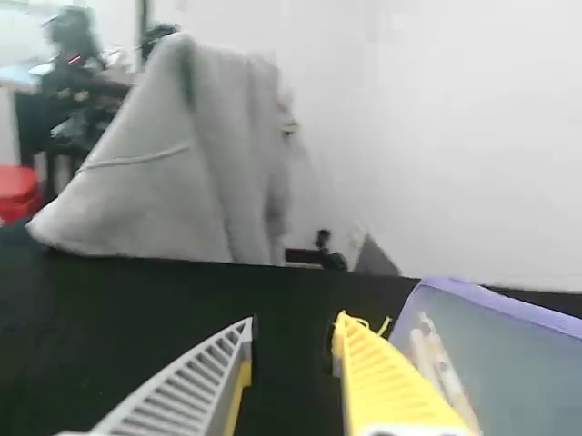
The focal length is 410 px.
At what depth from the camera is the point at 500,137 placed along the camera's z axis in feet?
3.16

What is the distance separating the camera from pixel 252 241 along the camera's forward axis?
612mm

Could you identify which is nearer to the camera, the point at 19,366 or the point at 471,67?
the point at 19,366

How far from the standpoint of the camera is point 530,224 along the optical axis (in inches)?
34.23

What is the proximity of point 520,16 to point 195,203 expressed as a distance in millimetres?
863

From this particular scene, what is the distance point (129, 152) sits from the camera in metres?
0.47

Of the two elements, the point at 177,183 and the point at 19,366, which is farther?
the point at 177,183

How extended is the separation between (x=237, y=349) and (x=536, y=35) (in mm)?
1034

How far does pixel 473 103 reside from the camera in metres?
1.05

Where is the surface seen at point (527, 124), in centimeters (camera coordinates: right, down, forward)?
(52.7, -19.0, 88.8)

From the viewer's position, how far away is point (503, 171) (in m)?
0.95

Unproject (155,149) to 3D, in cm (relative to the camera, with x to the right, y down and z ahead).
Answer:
(-14.6, -7.4, 47.9)

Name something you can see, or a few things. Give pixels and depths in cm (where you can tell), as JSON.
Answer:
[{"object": "pouch", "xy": [491, 364]}, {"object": "grey fabric garment", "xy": [174, 163], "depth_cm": 48.9}]

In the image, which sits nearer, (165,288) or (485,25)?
(165,288)

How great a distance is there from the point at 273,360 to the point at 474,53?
100.3 centimetres

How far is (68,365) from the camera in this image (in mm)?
343

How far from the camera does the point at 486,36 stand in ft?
3.34

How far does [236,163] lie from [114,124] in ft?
0.49
